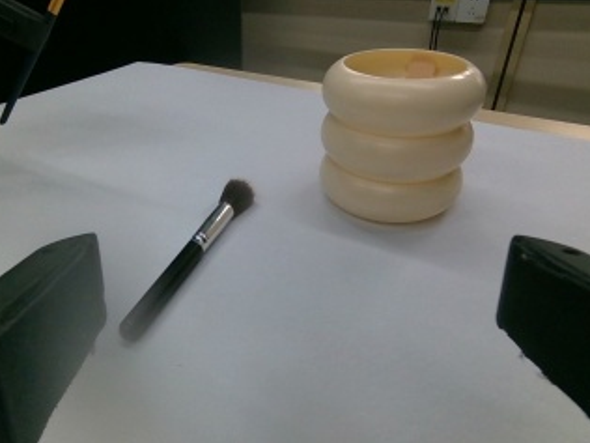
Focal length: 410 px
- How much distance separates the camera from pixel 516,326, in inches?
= 3.4
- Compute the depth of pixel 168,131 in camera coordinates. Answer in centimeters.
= 42.9
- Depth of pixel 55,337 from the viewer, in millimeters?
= 67
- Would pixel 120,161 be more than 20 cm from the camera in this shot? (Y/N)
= Y
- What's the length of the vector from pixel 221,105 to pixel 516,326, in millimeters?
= 460
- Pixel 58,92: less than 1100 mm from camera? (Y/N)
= Y
